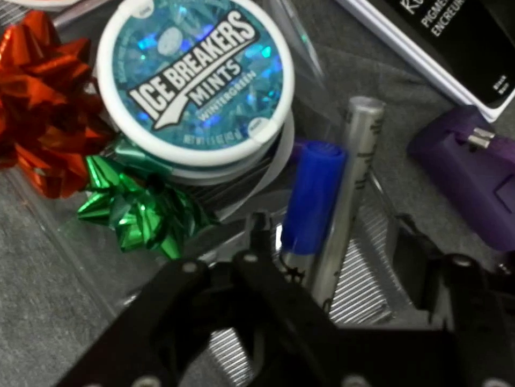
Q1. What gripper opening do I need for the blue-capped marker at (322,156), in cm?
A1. Maybe 1.8 centimetres.

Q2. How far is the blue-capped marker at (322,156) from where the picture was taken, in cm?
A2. It's about 14.8 centimetres away.

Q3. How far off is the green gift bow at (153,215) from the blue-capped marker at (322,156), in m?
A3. That's roughly 0.071 metres.

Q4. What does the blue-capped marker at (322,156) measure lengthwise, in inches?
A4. Roughly 2.2 inches at its longest.

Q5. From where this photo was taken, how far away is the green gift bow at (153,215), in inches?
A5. I'd estimate 6.2 inches.

